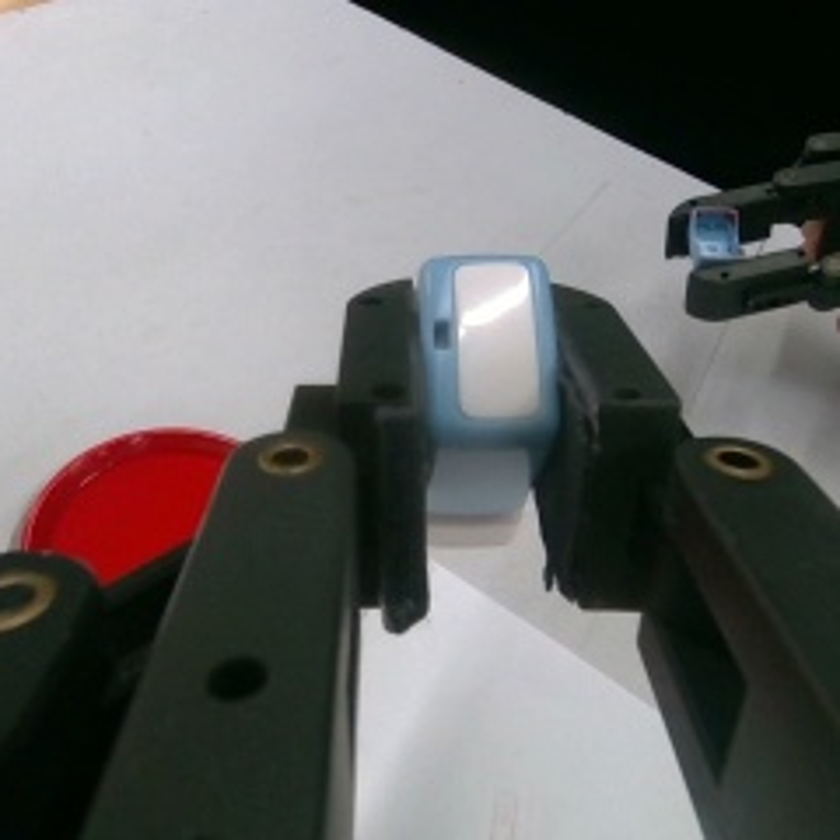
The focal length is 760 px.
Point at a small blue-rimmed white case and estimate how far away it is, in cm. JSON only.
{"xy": [484, 292], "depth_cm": 10.1}
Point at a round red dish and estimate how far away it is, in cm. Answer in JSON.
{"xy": [117, 509], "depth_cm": 20.3}
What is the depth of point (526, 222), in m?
0.389
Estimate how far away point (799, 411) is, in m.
0.339
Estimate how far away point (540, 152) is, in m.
0.445
